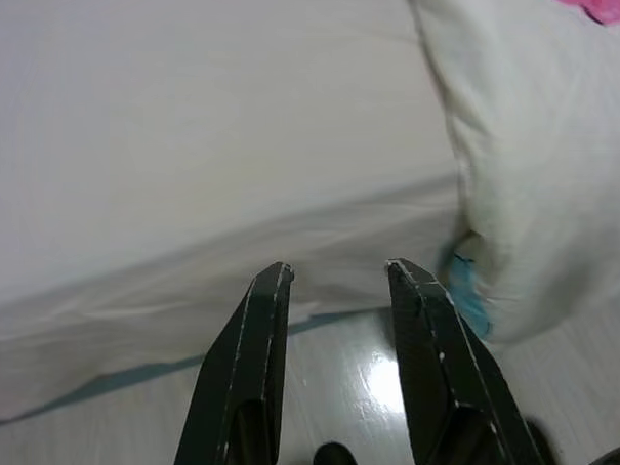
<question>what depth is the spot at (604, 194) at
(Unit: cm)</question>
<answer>about 36.2 cm</answer>
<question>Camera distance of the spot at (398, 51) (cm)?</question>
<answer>about 39.2 cm</answer>
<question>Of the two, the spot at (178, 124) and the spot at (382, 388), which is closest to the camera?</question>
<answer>the spot at (178, 124)</answer>
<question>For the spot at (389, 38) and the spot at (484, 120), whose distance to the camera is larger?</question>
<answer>the spot at (389, 38)</answer>
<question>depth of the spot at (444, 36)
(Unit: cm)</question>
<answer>about 36.4 cm</answer>
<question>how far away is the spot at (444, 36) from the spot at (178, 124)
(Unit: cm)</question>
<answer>about 25.1 cm</answer>
